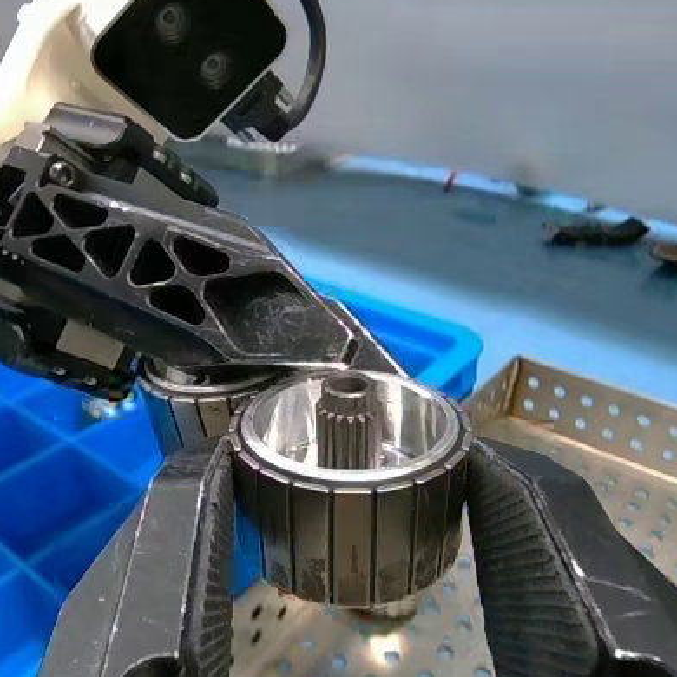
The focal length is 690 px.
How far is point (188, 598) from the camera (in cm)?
6.3
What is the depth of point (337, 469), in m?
0.10
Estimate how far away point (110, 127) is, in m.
0.14
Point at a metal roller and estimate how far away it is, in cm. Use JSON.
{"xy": [358, 530], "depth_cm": 8.7}
